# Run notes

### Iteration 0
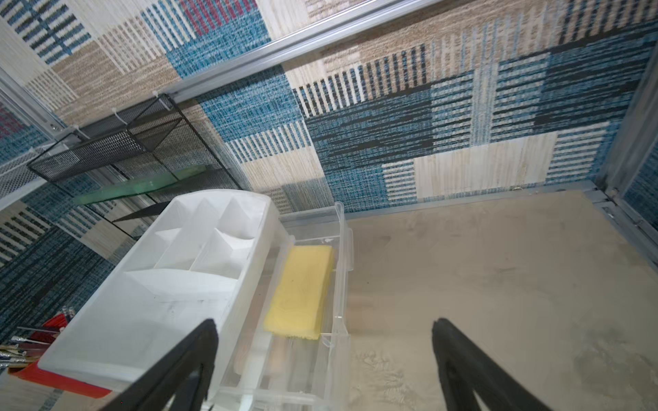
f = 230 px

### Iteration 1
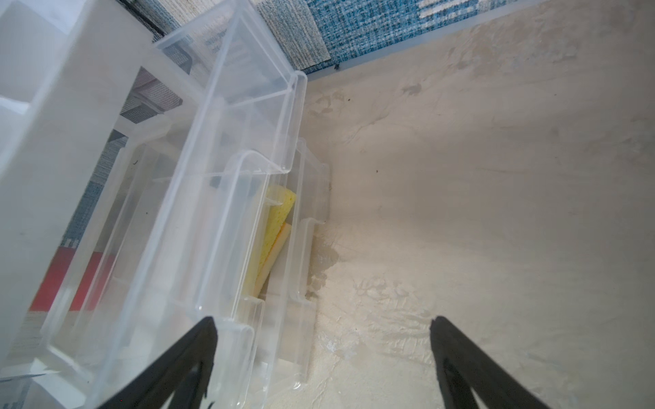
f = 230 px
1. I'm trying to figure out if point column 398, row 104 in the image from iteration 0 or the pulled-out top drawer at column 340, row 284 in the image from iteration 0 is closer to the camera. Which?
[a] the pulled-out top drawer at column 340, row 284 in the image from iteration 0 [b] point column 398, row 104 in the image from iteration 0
[a]

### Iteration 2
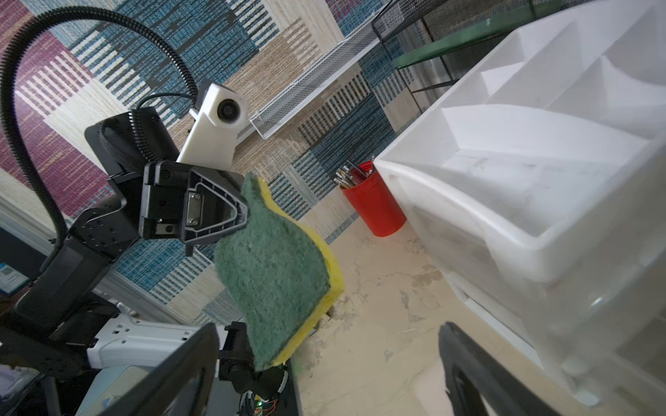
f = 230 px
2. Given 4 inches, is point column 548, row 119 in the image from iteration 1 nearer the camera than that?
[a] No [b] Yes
[a]

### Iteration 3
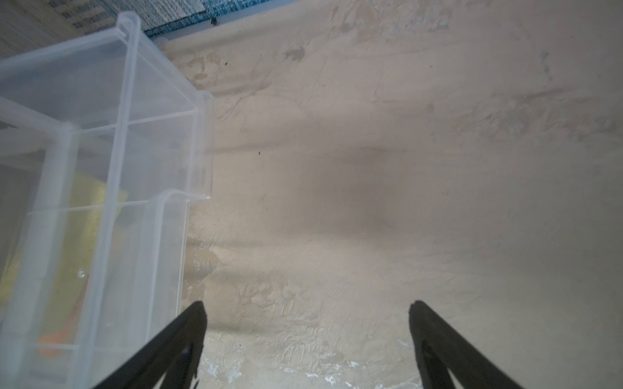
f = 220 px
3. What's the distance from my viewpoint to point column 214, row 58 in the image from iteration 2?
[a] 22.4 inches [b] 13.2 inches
[a]
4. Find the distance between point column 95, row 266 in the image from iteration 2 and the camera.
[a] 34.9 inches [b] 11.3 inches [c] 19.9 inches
[b]
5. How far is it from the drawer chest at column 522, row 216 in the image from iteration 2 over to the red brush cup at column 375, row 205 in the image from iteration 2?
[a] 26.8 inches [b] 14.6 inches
[b]
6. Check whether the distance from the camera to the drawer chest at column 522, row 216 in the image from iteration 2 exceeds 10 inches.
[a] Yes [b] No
[b]
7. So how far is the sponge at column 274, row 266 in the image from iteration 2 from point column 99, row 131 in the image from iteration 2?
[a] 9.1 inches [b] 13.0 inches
[a]
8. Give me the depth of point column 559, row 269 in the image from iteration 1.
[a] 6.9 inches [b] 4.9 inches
[a]
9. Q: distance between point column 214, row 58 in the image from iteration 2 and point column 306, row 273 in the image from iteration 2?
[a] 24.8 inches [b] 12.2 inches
[a]
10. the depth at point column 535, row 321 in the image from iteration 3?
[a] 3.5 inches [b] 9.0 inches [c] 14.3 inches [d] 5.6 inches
[d]
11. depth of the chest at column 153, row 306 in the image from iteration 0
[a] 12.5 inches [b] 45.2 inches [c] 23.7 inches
[a]
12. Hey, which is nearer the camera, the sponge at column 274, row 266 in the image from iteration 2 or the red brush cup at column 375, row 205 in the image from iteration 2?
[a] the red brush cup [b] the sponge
[b]
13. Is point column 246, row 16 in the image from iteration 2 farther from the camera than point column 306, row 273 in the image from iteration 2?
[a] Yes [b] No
[a]
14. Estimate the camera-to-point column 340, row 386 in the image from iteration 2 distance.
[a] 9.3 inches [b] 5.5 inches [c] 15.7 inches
[c]
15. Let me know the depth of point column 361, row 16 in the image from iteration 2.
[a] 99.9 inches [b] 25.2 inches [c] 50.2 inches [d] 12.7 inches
[b]
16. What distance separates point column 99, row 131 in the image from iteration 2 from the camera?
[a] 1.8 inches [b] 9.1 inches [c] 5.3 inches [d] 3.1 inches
[b]
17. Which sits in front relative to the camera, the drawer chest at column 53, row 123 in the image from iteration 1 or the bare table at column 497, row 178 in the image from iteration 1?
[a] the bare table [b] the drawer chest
[b]
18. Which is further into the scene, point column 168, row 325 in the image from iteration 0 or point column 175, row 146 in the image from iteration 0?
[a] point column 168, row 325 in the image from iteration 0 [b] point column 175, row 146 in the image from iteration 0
[b]
